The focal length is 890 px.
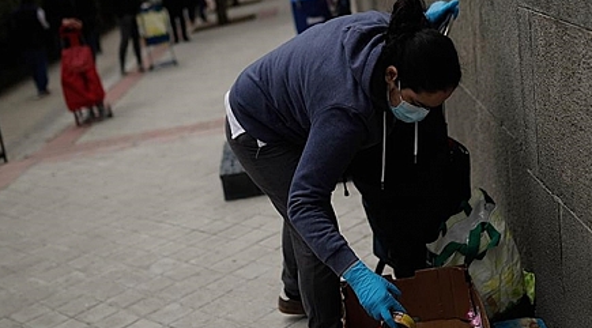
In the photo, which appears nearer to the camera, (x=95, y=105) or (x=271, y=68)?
(x=271, y=68)

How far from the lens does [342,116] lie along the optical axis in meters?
2.88

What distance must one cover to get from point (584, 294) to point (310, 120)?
107cm

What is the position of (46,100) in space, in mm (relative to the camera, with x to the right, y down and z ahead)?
(-3500, -901, 12596)

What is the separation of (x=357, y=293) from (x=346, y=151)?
456 mm

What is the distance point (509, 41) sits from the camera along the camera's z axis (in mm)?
3473

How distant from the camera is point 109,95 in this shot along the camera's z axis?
464 inches

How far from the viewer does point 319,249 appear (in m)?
2.92

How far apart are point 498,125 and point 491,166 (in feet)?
1.17

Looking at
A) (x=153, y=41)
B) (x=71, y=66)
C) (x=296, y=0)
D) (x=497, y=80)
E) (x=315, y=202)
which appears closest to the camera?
(x=315, y=202)

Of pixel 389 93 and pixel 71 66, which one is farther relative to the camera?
pixel 71 66

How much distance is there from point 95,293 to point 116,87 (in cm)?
765

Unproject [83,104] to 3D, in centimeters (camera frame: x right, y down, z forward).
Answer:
(-232, -66, 979)

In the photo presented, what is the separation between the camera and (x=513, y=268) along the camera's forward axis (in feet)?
11.2

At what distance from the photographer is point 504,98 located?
3.69 metres

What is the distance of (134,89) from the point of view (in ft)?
39.5

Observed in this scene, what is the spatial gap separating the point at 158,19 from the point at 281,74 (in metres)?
10.6

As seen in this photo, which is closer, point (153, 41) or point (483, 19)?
point (483, 19)

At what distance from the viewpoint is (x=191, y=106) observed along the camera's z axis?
1018 centimetres

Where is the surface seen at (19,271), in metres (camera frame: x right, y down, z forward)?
(-1.74, 0.68, 5.69)

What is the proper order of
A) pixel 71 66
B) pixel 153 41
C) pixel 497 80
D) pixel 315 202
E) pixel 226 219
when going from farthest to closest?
pixel 153 41 > pixel 71 66 > pixel 226 219 > pixel 497 80 > pixel 315 202

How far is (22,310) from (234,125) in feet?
7.28

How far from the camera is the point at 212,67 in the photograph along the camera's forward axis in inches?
511
